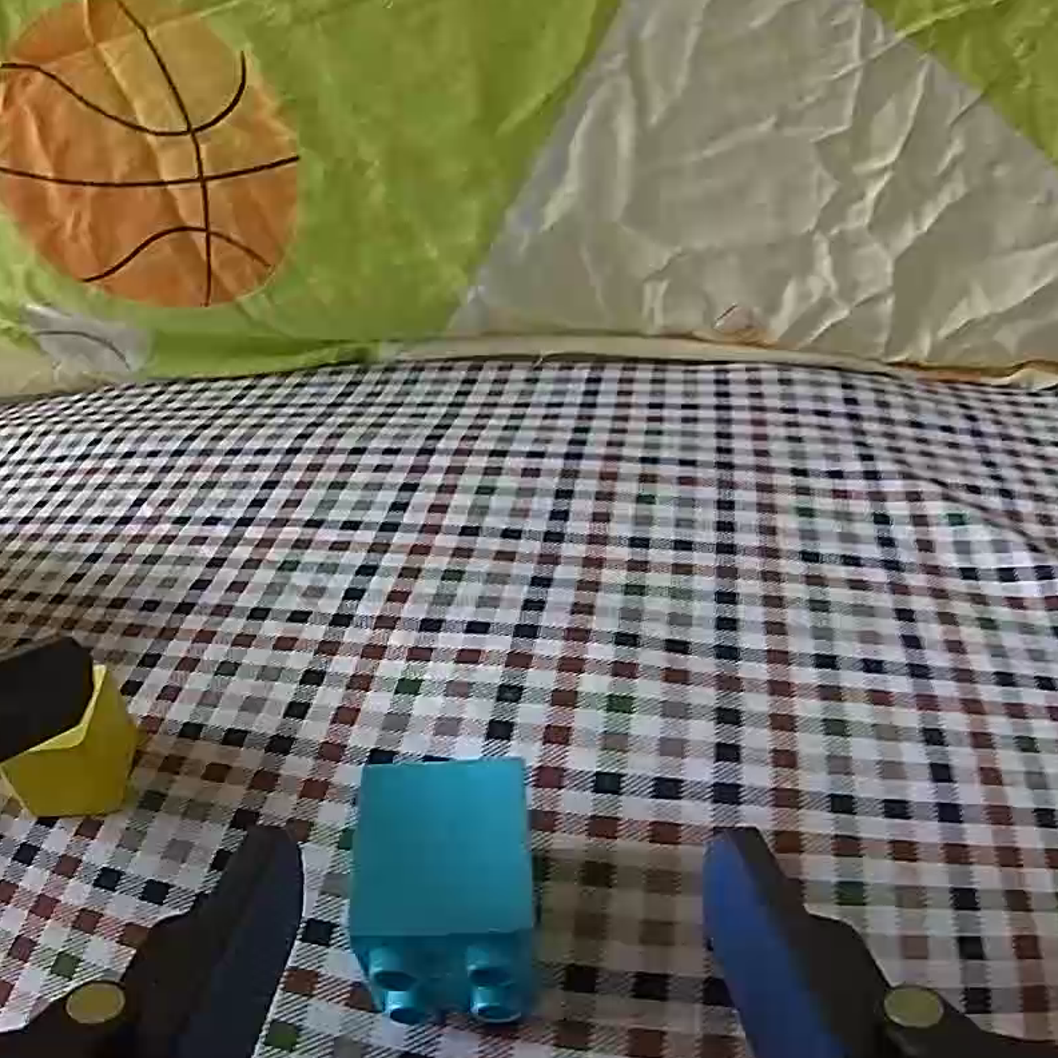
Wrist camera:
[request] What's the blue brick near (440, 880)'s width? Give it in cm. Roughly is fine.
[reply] 3 cm
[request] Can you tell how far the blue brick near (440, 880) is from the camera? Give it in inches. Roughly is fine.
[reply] 5 in
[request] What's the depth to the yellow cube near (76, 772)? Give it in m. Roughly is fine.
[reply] 0.18 m
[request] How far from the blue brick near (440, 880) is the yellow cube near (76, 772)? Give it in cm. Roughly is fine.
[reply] 10 cm
